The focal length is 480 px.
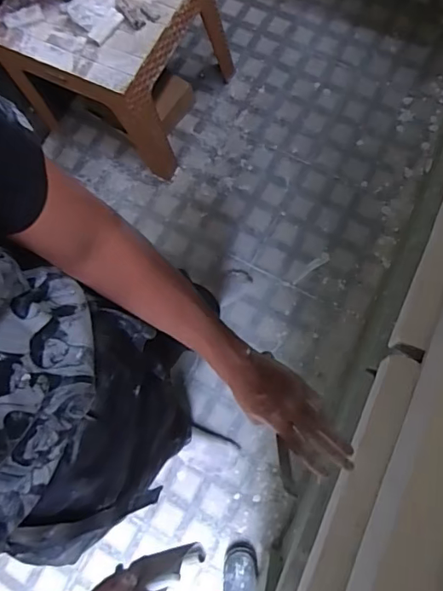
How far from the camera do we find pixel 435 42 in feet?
5.641

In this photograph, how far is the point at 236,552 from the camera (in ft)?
4.454

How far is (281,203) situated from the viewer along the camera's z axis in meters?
1.557

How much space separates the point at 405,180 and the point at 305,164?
1.100ft

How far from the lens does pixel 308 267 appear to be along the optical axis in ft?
4.963

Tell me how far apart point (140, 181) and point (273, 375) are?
1.205 metres

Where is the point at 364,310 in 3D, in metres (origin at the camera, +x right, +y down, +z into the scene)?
(0.439, 0.043, 1.429)

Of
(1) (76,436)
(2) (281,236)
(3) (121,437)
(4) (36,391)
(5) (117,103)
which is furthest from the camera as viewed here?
(2) (281,236)

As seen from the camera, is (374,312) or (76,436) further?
(374,312)

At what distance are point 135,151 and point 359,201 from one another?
0.773m

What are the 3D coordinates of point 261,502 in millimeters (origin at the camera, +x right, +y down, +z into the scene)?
(118, 581, 1384)

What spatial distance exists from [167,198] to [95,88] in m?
0.468

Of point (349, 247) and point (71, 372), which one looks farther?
point (349, 247)

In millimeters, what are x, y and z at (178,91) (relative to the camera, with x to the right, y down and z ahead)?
(-142, -696, 1606)

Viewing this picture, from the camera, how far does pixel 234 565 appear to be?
53.08 inches

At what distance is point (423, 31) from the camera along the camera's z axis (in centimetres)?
171.6

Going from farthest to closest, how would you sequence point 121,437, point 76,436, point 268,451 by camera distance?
point 268,451 > point 121,437 > point 76,436

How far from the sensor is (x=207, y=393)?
1.470 meters

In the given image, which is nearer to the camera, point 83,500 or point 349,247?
point 83,500

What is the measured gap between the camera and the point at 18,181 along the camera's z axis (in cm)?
35.2

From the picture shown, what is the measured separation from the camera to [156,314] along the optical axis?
53.2cm

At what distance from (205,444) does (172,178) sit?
33.94 inches

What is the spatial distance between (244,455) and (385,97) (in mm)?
1298
